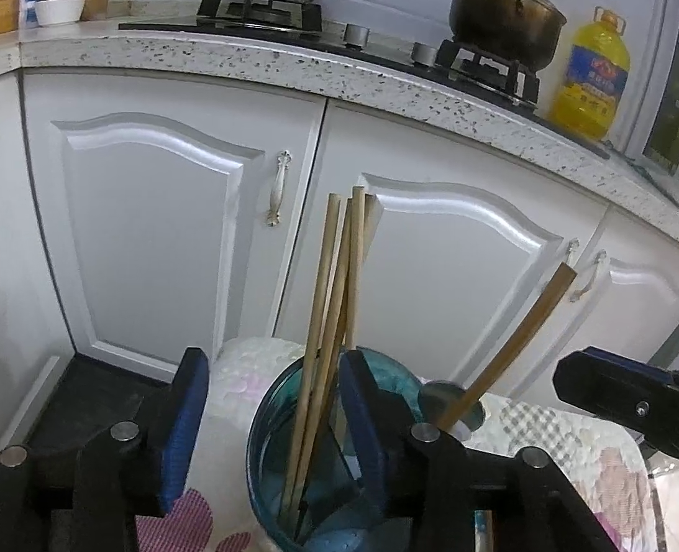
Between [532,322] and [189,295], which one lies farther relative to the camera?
[189,295]

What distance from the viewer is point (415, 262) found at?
54.6cm

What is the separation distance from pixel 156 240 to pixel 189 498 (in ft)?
1.353

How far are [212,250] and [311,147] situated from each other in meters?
0.221

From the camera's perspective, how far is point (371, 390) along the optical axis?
9.9cm

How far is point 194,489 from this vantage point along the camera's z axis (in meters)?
0.246

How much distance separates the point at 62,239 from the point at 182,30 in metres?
0.414

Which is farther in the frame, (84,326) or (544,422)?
(84,326)

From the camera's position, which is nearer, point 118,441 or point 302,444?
point 118,441

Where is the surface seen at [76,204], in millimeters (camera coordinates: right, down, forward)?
(-413, -116, 496)

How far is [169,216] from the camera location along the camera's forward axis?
0.510 m

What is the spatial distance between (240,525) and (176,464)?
222 millimetres

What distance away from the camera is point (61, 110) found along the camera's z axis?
0.395 meters

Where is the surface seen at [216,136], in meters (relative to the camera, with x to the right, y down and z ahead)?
(-0.148, -0.174, 0.435)

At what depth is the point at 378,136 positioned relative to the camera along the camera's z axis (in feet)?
1.430

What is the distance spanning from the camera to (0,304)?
443mm

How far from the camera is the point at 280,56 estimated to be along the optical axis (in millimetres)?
356
